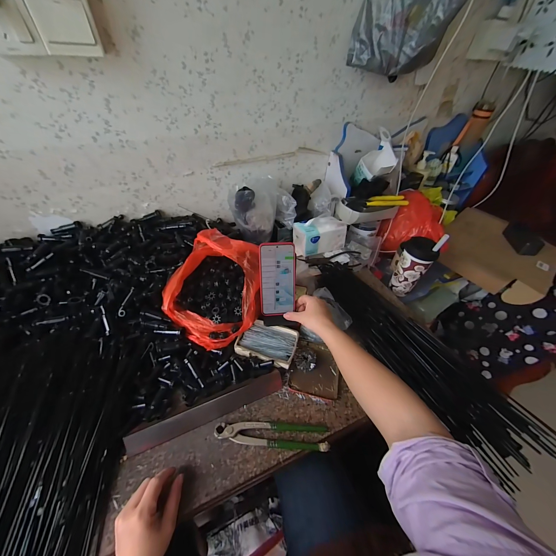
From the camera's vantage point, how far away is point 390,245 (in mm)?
829

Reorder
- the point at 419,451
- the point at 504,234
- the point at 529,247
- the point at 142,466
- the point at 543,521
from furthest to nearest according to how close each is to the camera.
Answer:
the point at 543,521
the point at 504,234
the point at 529,247
the point at 142,466
the point at 419,451

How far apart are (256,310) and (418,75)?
2.816 ft

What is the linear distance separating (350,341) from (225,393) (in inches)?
10.32

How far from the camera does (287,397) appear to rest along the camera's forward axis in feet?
1.59

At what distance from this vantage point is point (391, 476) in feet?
0.97

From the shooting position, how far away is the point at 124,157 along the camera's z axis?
0.59 metres

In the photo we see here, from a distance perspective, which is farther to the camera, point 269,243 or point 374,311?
point 374,311

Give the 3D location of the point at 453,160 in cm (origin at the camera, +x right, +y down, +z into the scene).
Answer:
(69.6, -46.8, 96.2)

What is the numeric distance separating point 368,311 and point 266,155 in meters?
0.53

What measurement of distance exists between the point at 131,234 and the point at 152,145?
0.23 m

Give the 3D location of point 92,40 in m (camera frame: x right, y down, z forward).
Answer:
(-0.324, -0.416, 0.424)

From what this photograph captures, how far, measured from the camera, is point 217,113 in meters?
0.61

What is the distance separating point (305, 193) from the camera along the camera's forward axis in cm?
78.4

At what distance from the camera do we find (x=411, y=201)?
31.15 inches

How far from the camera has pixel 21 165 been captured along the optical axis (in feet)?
1.73

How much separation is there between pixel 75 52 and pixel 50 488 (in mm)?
703

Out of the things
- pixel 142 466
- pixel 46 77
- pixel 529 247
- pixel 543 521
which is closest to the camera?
pixel 142 466

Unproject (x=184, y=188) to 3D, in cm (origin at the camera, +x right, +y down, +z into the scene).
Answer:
(-26.9, -25.6, 69.7)

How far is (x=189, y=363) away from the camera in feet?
1.61

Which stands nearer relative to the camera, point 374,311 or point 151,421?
point 151,421

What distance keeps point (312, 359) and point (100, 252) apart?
22.84 inches

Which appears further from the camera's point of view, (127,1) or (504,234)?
(504,234)
